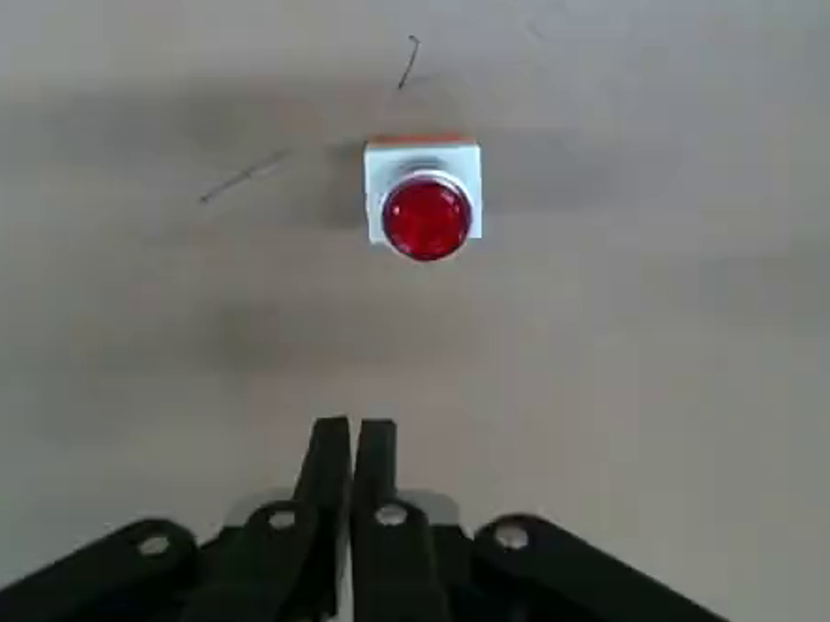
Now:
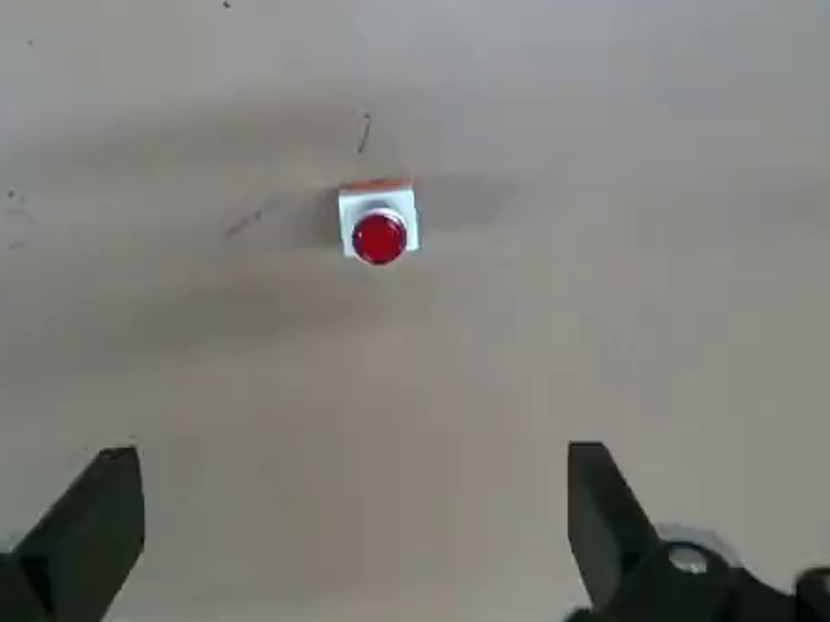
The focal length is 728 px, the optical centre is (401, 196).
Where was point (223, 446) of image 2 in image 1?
[190, 492]
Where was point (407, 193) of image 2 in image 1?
[470, 150]
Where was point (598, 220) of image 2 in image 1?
[741, 209]
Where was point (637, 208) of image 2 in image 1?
[800, 196]
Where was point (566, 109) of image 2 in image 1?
[710, 42]
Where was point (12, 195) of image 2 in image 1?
out of view
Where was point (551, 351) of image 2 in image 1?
[656, 391]
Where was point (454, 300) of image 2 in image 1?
[522, 312]
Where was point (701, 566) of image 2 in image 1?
on the gripper
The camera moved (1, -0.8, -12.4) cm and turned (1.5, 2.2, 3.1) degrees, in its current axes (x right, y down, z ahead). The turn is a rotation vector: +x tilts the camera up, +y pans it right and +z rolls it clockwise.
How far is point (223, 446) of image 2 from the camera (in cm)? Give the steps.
Same point in image 1: (190, 492)
Lens distortion: small
With the camera's turn undone = (190, 492) rotated by (-1.5, -2.2, -3.1) degrees = (174, 530)
Parallax in y = 530 - 446 = 84 px
Pixels from centre = 530 - 196 = 334 px
Depth = (focal length × move down - pixels from centre × move ahead) / parallax = (728 × (-0.8) - 334 × (-12.4)) / 84 = (-582.4 - (-4141.6)) / 84 = 3559.2 / 84 = 42.4 cm
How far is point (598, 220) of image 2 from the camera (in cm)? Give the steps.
Same point in image 1: (741, 209)
Lens distortion: small
With the camera's turn undone = (741, 209) rotated by (-1.5, -2.2, -3.1) degrees = (708, 210)
Parallax in x = 708 - 598 = 110 px
Pixels from centre = 708 - 401 = 307 px
Depth = (focal length × move right - pixels from centre × move ahead) / parallax = (728 × 1 - 307 × (-12.4)) / 110 = (728 - (-3806.8)) / 110 = 4534.8 / 110 = 41.2 cm
